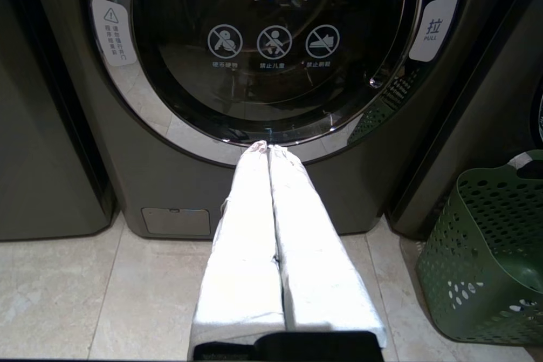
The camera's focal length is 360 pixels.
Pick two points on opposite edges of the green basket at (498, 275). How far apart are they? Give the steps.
True size ≈ 36.1 cm
Endpoints: (498, 168), (498, 343)
Apparent size = 343 - 168 = 175 px
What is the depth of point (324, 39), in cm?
53.6
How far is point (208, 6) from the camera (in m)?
0.498
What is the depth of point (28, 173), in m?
0.739
